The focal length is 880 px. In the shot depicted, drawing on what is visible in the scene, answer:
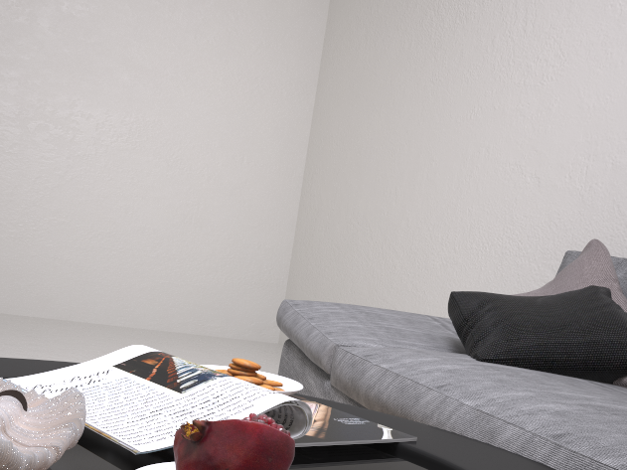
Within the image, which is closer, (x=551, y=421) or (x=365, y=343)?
(x=551, y=421)

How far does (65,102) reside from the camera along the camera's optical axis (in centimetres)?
532

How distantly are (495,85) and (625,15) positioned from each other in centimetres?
80

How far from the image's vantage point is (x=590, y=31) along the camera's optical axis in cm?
321

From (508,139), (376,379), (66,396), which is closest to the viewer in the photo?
(66,396)

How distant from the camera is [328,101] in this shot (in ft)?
18.5

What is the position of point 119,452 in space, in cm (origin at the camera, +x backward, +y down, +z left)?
(-80, 20, 18)

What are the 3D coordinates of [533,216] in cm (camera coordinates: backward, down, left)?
(-338, -7, -84)

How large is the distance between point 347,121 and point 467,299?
326 centimetres

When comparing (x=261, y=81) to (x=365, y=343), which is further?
(x=261, y=81)

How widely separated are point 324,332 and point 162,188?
3570mm

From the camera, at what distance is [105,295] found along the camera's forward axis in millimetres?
5450

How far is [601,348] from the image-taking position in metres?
1.87

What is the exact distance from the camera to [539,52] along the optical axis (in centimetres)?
349

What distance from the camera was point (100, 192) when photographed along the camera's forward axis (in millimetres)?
5415

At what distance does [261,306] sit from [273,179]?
84cm

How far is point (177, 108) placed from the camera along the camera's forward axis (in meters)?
5.56

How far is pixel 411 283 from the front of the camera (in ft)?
13.8

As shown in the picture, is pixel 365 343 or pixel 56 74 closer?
pixel 365 343

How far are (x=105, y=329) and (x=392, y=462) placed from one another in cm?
451

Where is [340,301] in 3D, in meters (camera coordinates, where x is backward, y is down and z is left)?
(-4.99, 0.38, -0.15)

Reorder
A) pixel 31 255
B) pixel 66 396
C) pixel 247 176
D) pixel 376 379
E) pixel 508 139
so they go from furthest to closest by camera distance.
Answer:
pixel 247 176 > pixel 31 255 > pixel 508 139 > pixel 376 379 > pixel 66 396

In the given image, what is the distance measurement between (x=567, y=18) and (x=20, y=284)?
11.5ft
